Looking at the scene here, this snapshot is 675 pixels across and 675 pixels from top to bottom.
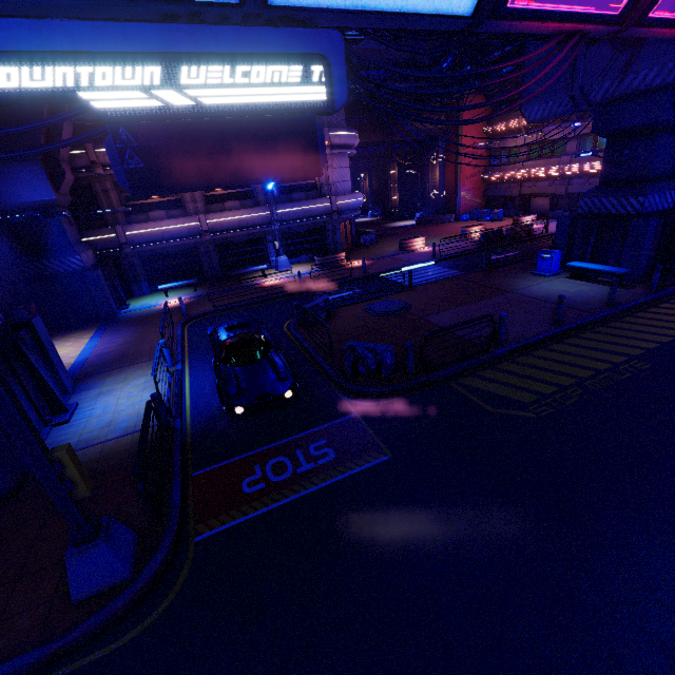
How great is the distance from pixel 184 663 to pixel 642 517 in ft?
24.3

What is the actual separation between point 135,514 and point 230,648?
3.33 metres

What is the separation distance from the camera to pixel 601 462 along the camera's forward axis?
675cm

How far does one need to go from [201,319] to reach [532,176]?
34183 mm

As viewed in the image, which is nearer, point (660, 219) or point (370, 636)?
point (370, 636)

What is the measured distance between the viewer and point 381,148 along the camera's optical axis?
39.1 metres

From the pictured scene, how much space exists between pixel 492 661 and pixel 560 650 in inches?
34.8

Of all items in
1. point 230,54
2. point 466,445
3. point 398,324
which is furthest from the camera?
point 398,324

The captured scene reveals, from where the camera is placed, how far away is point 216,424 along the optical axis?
30.8 feet

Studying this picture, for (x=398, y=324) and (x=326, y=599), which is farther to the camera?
(x=398, y=324)

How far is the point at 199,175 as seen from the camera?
4258mm

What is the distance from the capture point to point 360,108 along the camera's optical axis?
33.2 metres

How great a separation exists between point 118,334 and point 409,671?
1764 cm

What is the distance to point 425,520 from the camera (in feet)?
19.9

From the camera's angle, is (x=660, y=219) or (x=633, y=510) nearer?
(x=633, y=510)

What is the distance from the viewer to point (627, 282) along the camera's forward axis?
15.2 metres

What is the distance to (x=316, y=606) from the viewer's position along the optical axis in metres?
5.01

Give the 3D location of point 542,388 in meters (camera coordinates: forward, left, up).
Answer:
(9.15, -5.56, -1.39)

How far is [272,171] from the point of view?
4570 millimetres

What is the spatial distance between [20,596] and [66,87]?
7459 millimetres

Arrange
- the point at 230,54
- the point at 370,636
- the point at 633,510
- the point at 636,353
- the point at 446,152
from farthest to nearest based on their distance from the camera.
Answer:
the point at 446,152 → the point at 636,353 → the point at 633,510 → the point at 370,636 → the point at 230,54

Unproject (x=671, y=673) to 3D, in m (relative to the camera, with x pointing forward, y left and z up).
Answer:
(3.96, -3.91, -3.94)

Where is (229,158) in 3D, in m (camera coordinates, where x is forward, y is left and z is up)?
(4.32, 1.39, 2.29)
